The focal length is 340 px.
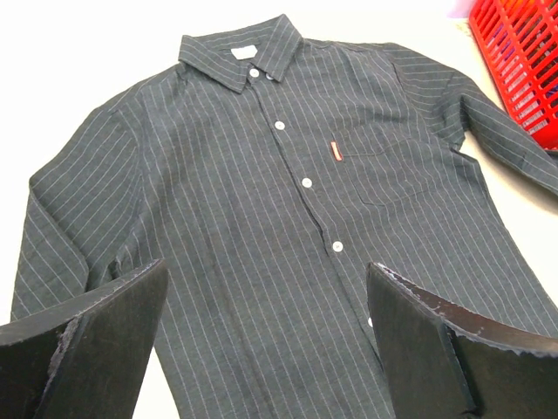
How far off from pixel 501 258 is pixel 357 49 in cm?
34.2

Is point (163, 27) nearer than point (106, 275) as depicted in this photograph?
No

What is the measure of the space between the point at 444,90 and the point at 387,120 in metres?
0.095

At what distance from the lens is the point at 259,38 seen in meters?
0.472

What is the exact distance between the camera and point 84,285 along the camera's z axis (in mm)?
320

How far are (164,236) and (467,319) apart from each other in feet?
1.059

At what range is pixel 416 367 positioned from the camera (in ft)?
0.305

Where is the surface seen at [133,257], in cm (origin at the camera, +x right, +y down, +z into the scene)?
(-14.8, 4.5, 33.2)

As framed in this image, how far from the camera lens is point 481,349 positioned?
64 millimetres

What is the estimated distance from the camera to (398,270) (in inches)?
15.33

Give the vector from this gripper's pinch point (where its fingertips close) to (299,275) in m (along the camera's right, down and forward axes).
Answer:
(0.024, 0.044, 0.224)

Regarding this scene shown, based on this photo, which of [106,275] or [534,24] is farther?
[534,24]

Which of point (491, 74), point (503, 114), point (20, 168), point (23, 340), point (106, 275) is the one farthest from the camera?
point (491, 74)

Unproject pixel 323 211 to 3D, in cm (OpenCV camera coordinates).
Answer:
(4.5, -0.1, 39.8)

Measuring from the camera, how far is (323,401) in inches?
13.08

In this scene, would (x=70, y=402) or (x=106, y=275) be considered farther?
(x=106, y=275)

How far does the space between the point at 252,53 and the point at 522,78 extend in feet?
1.231

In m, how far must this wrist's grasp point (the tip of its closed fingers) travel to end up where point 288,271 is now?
0.227

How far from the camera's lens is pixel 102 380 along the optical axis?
93mm

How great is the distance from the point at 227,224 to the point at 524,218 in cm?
38.3

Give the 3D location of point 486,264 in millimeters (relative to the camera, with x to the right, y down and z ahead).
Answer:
(245, 64, 409)

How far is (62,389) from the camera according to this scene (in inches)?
3.01

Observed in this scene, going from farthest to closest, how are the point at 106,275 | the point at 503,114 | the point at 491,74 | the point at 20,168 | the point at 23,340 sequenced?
the point at 491,74 → the point at 503,114 → the point at 20,168 → the point at 106,275 → the point at 23,340

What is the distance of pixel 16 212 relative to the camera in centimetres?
35.4

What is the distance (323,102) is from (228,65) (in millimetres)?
133

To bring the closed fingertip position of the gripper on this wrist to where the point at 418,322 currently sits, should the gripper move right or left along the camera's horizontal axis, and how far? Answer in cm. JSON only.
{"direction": "right", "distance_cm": 4.5}

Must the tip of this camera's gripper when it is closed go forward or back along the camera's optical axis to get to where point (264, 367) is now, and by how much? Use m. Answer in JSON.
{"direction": "forward", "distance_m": 0.187}
